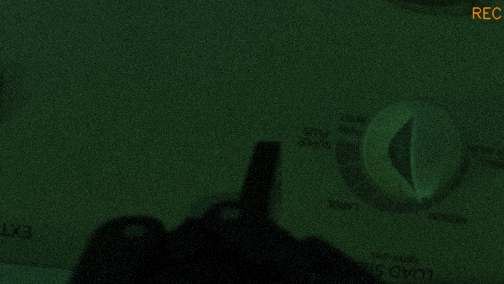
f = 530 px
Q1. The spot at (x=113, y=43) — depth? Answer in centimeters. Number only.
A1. 21.2

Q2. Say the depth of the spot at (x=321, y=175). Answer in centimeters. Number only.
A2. 21.4

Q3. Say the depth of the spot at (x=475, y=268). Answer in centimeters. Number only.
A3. 21.6

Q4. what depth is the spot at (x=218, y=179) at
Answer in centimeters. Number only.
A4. 21.6

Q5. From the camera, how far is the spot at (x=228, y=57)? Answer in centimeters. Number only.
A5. 21.2

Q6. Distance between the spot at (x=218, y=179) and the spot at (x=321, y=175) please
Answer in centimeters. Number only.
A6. 4.1

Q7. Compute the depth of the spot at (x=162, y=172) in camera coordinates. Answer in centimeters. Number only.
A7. 21.7

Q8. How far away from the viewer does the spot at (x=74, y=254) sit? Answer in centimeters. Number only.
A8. 22.5

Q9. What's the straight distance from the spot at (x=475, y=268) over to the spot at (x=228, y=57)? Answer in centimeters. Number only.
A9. 13.3

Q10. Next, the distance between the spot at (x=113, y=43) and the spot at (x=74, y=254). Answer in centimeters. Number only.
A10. 8.5

